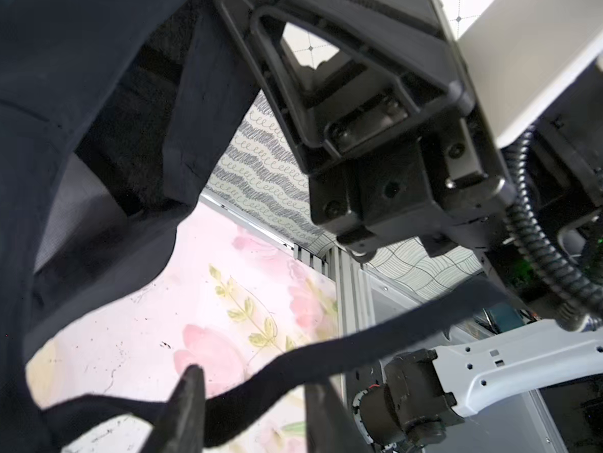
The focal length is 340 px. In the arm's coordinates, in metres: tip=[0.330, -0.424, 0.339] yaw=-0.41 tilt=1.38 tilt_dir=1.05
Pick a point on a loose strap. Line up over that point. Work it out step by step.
Loose strap: pixel (353, 341)
Spot straight below the gripper: (254, 383)
Gap right in the picture ≈ 0.015 m
Gap up in the picture ≈ 0.003 m
Picture right, in the arm's axes = (cos(yaw), sin(yaw)) = (cos(-0.41), sin(-0.41)) = (0.917, -0.399)
Picture up, in the arm's axes = (-sin(yaw), cos(yaw)) = (0.399, 0.917)
Move = gap right × picture right + gap up × picture up = 0.015 × (0.917, -0.399) + 0.003 × (0.399, 0.917) = (0.015, -0.003) m
Goal = tip + move = (0.330, -0.424) + (0.015, -0.003) = (0.345, -0.427) m
Length of the move = √(0.015² + (-0.003)²) = 0.015 m
Lined up to begin with (within 0.02 m)? 0.015 < 0.02, so yes
